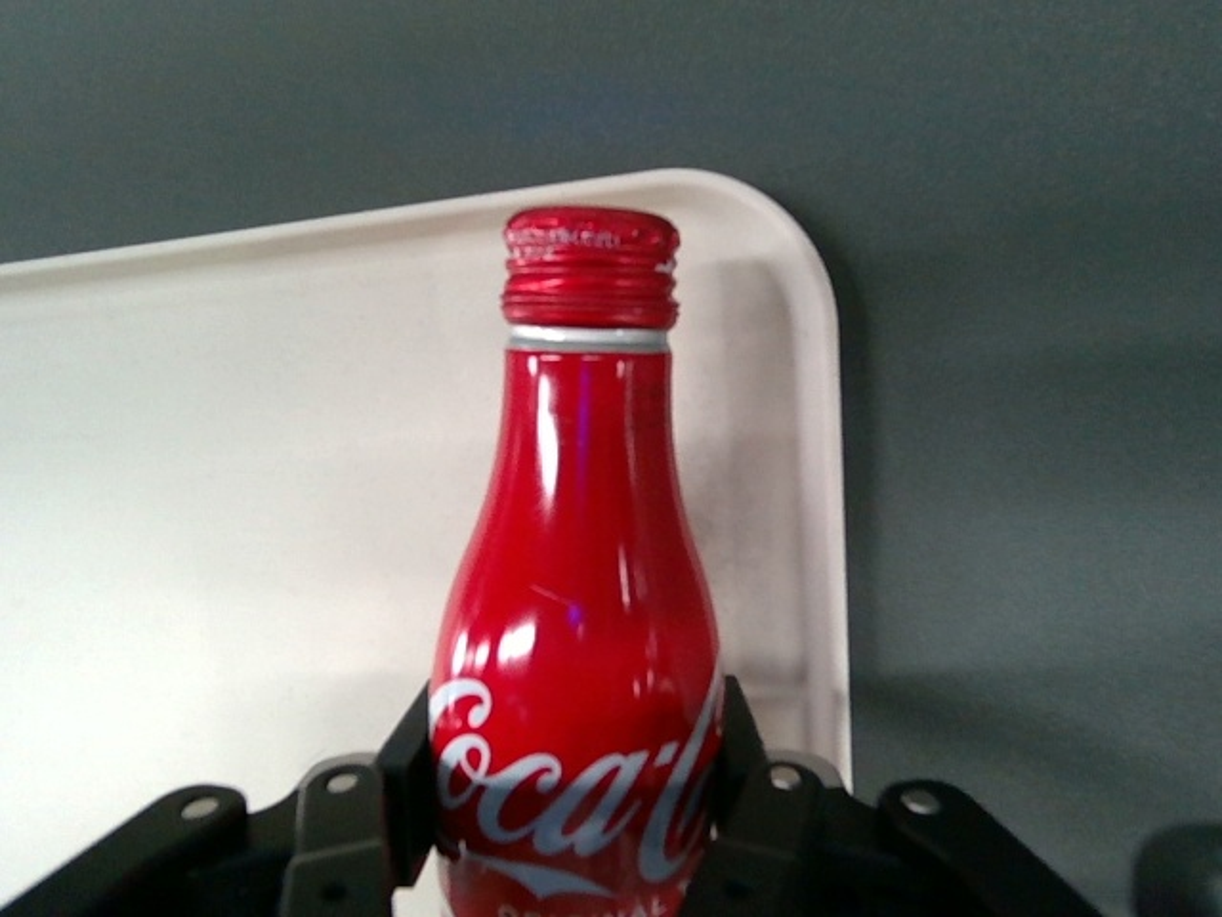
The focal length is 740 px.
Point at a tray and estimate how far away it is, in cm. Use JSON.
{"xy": [249, 419], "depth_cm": 20.4}
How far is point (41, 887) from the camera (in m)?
0.085
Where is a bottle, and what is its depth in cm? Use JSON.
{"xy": [575, 688], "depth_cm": 11.1}
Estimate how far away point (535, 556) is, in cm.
11.4
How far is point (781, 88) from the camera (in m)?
0.162
